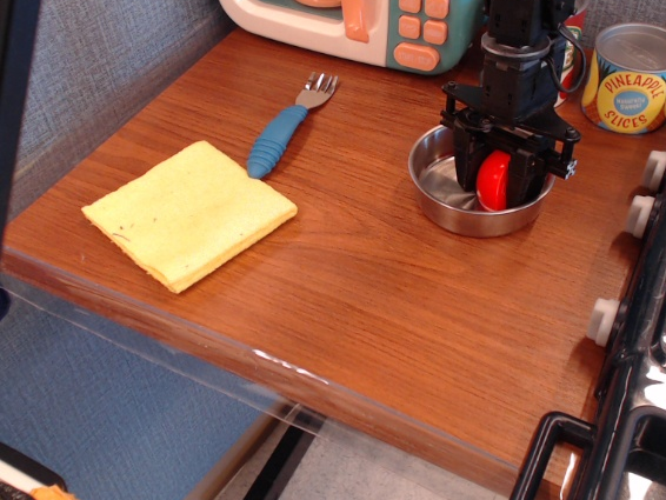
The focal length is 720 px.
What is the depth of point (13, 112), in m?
0.148
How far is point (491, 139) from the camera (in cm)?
46.3
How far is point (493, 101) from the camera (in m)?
0.439
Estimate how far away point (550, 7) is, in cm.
40.0
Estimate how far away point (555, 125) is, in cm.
43.2
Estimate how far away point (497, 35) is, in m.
0.413
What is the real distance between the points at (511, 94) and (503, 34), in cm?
3.6
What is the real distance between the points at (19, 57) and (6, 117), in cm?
1.3
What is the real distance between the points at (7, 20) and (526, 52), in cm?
31.7
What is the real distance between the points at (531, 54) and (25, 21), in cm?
31.2
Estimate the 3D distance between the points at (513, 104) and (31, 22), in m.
0.324
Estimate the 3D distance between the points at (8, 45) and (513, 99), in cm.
32.7
